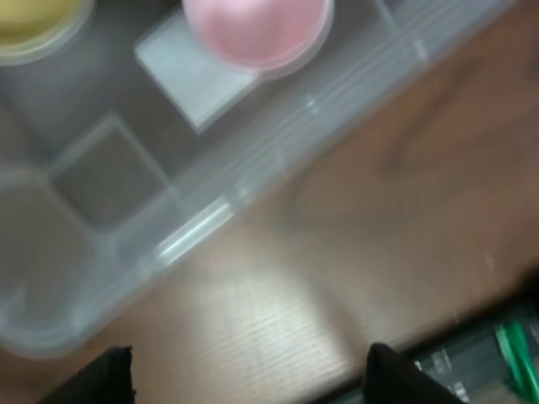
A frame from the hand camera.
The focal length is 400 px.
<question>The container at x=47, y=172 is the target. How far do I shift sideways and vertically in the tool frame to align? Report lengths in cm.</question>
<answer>You'd move 14.5 centimetres to the left and 2.6 centimetres down.</answer>
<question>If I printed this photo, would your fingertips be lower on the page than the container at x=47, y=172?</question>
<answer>Yes.</answer>
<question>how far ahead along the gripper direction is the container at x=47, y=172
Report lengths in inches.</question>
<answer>The container at x=47, y=172: 8.6 inches.</answer>
